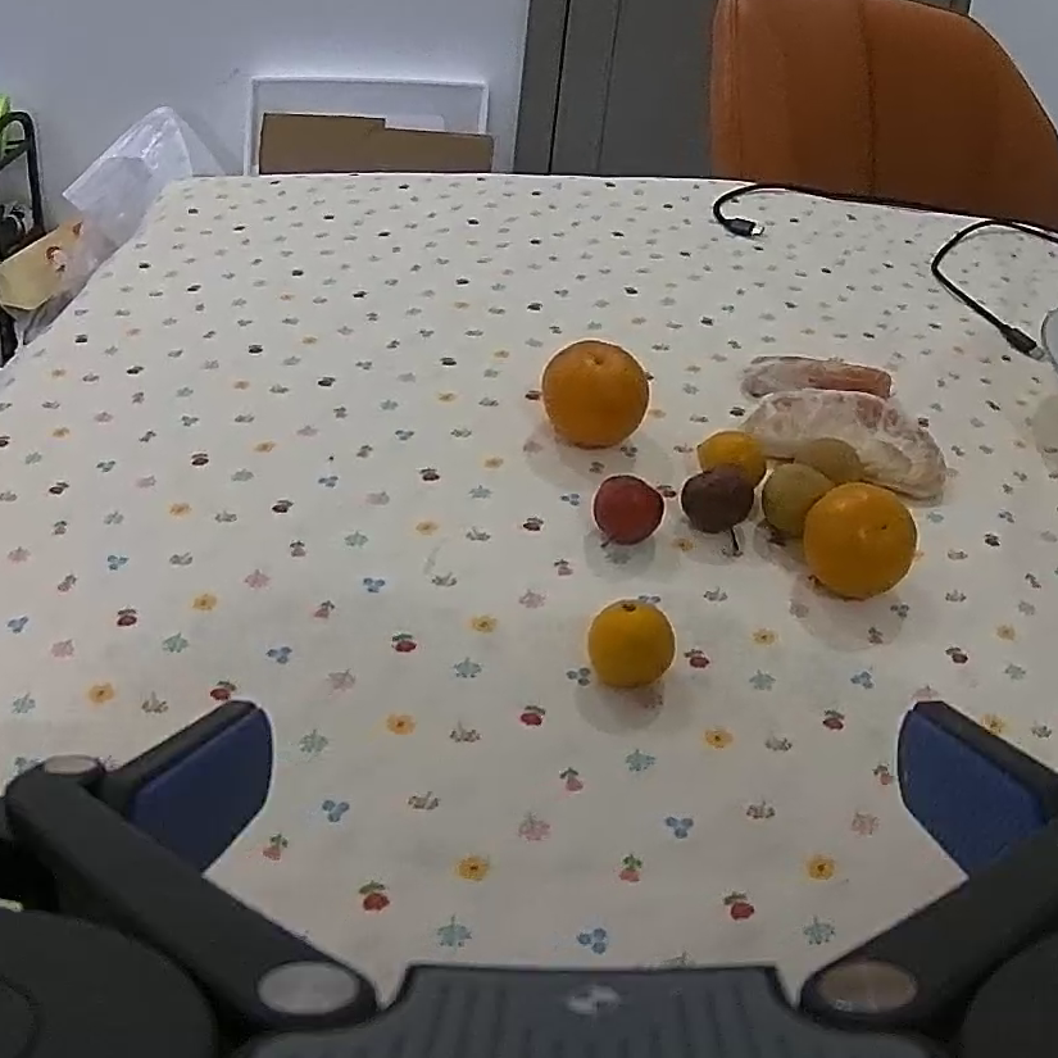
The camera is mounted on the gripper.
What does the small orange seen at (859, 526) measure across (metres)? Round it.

0.04

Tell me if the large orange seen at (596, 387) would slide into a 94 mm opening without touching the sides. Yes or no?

Yes

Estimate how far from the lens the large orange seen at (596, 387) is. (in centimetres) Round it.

36

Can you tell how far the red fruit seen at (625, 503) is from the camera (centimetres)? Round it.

32

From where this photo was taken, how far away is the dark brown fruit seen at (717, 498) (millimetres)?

336

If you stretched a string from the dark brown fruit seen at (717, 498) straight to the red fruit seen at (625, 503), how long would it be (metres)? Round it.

0.04

